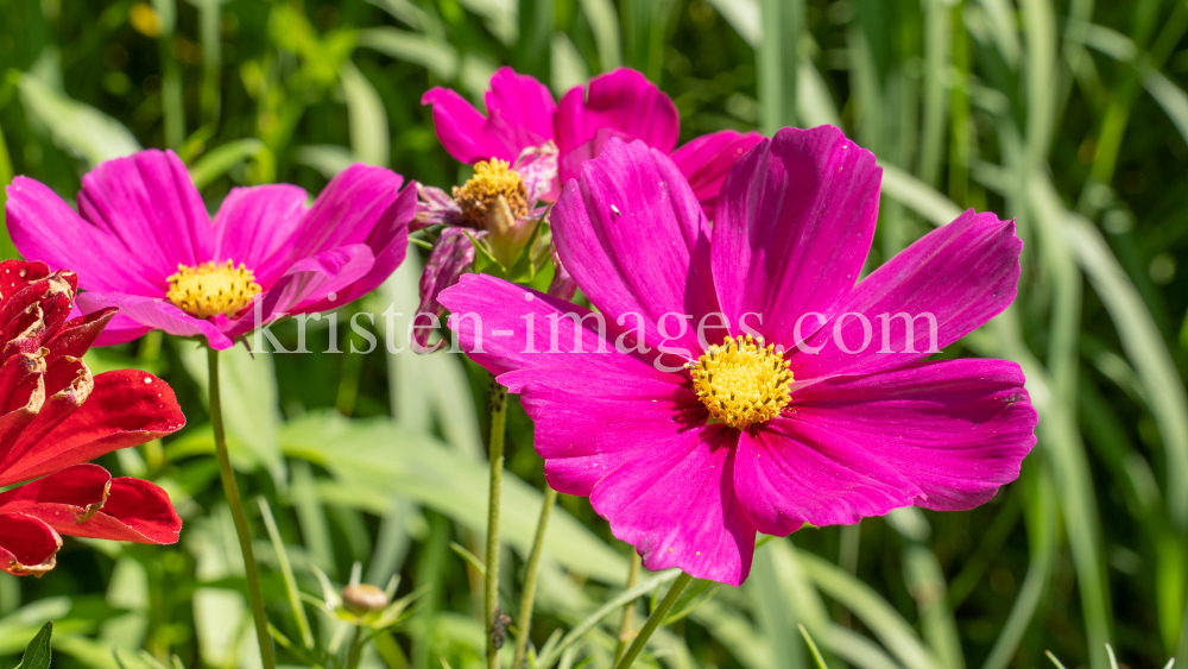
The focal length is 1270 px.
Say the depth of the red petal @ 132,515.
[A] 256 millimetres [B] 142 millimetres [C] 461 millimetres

[B] 142 millimetres

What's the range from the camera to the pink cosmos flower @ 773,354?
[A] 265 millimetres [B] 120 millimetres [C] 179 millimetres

[C] 179 millimetres

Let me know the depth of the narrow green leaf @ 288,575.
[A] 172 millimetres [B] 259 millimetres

[A] 172 millimetres

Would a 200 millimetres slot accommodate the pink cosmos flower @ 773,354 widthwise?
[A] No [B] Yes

[B] Yes

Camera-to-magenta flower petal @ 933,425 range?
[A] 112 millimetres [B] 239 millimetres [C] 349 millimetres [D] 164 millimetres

[D] 164 millimetres

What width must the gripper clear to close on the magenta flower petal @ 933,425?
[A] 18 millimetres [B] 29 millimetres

[A] 18 millimetres

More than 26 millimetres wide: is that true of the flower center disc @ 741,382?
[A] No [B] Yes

[A] No

